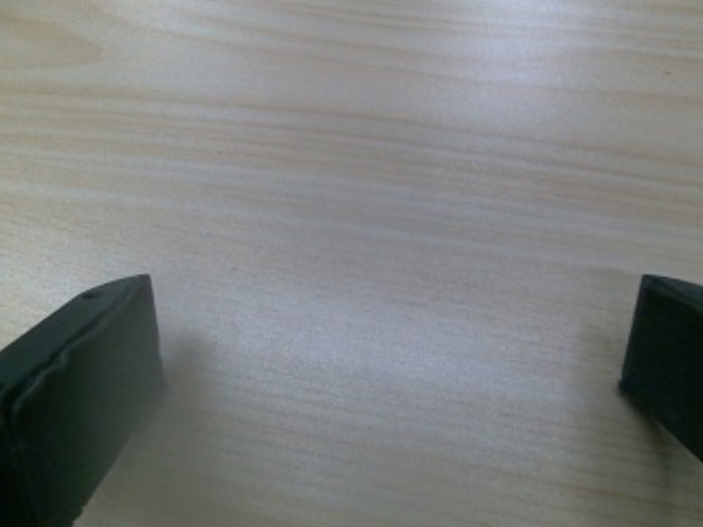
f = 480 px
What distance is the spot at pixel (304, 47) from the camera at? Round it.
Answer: 14 centimeters.
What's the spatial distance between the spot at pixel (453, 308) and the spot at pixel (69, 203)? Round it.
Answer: 10 centimeters.
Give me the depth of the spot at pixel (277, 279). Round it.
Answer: 11 centimeters.
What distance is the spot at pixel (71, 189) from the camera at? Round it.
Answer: 12 centimeters.
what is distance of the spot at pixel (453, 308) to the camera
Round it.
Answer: 10 centimeters.
